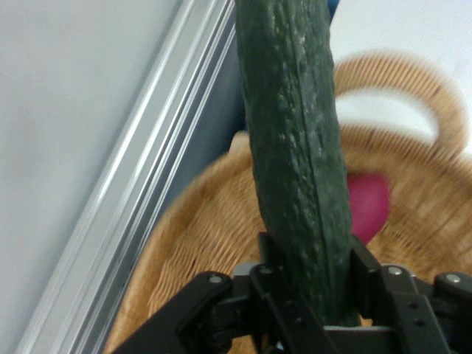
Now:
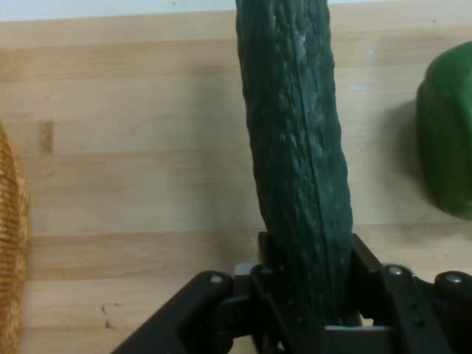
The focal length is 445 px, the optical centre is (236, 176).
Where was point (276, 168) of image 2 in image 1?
moved
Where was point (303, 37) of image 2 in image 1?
moved
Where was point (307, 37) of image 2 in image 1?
moved
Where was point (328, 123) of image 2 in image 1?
moved
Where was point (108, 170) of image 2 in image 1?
out of view
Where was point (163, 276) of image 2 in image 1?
out of view
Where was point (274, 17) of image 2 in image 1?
moved
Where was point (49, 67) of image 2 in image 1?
out of view
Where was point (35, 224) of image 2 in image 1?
out of view
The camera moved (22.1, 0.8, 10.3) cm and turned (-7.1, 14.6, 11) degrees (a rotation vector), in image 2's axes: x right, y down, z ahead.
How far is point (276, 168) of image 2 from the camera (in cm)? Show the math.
Match in image 1: it moved, so can't triangulate
Depth by eye ≈ 14.8 cm
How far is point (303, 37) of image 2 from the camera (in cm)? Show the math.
Match in image 1: it moved, so can't triangulate
Depth by eye ≈ 14.4 cm
